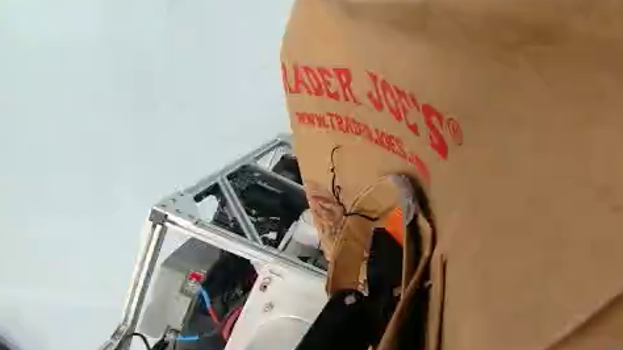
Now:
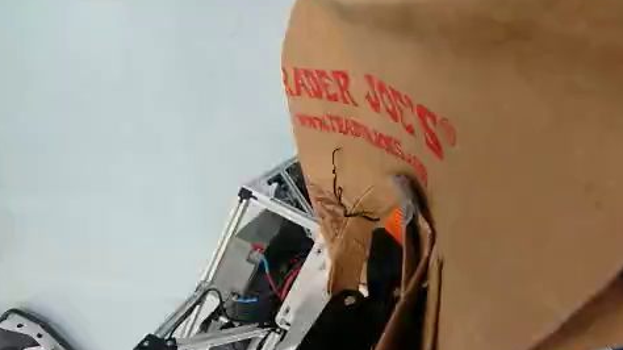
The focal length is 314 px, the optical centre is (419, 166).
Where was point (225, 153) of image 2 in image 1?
[173, 150]
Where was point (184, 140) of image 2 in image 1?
[123, 135]
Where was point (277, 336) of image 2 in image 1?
out of view
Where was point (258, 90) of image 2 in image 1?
[205, 74]
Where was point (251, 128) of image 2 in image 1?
[201, 120]
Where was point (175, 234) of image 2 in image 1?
[124, 243]
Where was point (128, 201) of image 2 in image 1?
[66, 208]
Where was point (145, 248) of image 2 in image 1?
[92, 259]
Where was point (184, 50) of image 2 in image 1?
[113, 28]
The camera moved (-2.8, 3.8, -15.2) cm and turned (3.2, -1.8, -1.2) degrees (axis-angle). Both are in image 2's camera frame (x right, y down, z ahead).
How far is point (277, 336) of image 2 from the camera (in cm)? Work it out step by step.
Match in image 1: out of view, so can't triangulate
Estimated depth ~ 68.3 cm
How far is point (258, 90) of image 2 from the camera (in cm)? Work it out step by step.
Match in image 1: (205, 74)
Lens distortion: small
Without the rotation = (205, 74) rotated by (-3.2, 1.8, 1.2) degrees = (224, 90)
Shift in x = 224 - 258 = -34 px
Pixels from centre = 224 - 419 = -195 px
Depth = (focal length * move right - pixels from centre * move ahead) / shift = (314 * (-2.8) - (-195) * (-15.2)) / (-34) = (-879.2 - 2964) / (-34) = -3843.2 / (-34) = 113.0 cm
